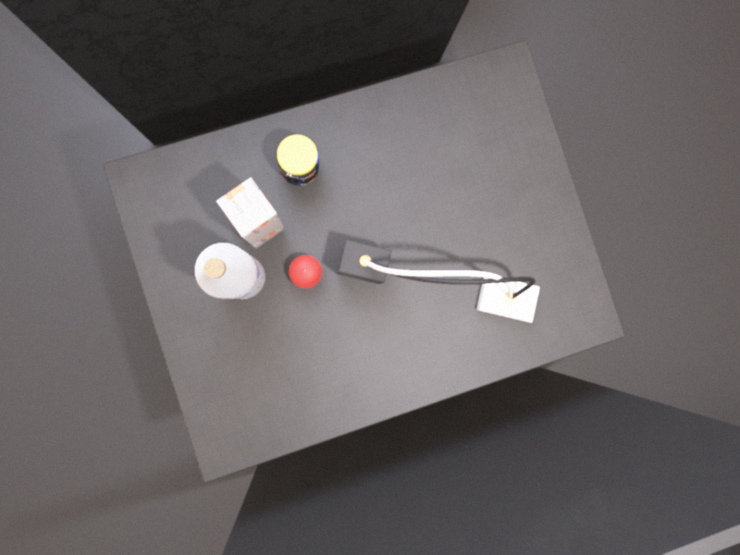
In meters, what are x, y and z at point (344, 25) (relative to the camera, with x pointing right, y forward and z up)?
(-0.061, 1.398, 0.602)

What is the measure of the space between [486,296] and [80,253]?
124.8 cm

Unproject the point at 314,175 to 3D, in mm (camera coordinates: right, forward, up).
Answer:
(-109, 1145, 200)

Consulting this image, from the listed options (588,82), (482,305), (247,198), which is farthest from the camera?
(588,82)

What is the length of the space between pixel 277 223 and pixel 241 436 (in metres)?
0.428

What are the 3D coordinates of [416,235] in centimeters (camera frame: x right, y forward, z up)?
(9.6, 119.8, 8.6)

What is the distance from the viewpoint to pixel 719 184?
1927 mm

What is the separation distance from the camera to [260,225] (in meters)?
0.975

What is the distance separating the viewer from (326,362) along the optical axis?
1.172 meters

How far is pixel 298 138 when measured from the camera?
3.564ft

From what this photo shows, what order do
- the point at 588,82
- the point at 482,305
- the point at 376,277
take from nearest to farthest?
the point at 376,277
the point at 482,305
the point at 588,82

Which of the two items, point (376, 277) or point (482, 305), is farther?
point (482, 305)

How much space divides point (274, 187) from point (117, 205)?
1.013 ft

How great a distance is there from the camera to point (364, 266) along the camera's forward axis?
42.81 inches

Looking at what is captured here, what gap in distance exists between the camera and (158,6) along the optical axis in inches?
42.45

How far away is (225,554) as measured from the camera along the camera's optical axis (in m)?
1.140

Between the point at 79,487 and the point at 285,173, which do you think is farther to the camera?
the point at 79,487

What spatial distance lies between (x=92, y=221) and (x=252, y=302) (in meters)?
0.873

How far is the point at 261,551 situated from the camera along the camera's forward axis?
3.593 feet

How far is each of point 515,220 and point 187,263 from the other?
672mm

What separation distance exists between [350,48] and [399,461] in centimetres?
105.2

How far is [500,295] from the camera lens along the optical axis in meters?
1.178

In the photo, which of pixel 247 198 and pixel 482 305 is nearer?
pixel 247 198
